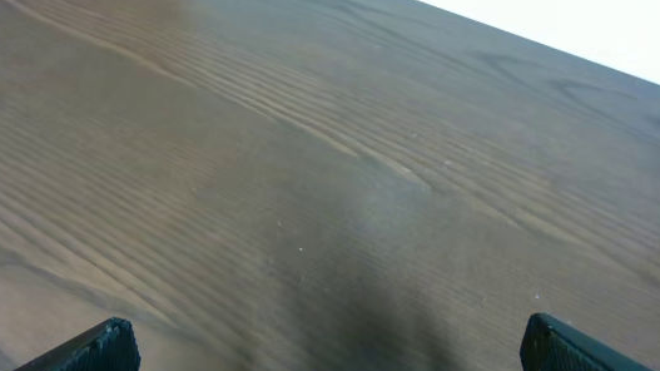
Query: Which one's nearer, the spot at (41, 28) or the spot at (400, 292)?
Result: spot at (400, 292)
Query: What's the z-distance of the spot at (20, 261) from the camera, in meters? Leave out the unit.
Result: 0.228
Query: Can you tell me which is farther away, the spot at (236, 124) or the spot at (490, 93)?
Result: spot at (490, 93)
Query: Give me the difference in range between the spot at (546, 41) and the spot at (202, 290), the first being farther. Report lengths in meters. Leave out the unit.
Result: 0.310
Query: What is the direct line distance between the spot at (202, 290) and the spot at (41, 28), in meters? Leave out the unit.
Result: 0.333
